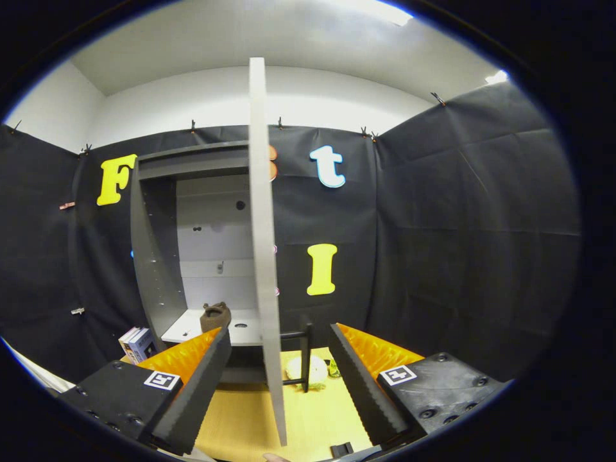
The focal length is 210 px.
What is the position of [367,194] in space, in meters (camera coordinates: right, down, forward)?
(0.350, -0.240, 1.169)

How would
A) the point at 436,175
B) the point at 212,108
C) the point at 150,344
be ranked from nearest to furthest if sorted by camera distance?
1. the point at 150,344
2. the point at 436,175
3. the point at 212,108

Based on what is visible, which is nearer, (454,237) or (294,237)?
(454,237)

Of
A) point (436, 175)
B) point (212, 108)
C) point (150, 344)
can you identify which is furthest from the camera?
point (212, 108)

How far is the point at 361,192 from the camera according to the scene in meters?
1.160

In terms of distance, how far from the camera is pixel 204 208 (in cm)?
74.0

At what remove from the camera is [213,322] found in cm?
53.6

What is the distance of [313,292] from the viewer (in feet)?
3.540

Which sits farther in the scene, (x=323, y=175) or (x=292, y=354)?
(x=323, y=175)

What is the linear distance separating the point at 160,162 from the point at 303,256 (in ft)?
2.681

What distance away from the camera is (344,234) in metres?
1.124

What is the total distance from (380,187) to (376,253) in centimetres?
43.9

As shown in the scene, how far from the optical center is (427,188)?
872 millimetres

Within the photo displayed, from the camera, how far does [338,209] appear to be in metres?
1.123

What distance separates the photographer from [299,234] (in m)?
1.072

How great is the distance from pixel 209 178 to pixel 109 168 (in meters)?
0.799

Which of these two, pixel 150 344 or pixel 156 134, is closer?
pixel 150 344

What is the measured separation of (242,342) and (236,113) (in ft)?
4.347

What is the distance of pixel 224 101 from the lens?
101.8cm

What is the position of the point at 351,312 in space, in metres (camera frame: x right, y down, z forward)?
(0.268, 0.535, 1.117)

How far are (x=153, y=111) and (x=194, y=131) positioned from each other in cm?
49.1

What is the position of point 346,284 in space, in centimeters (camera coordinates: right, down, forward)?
(22.1, 33.5, 111.6)

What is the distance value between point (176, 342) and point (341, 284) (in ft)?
2.850
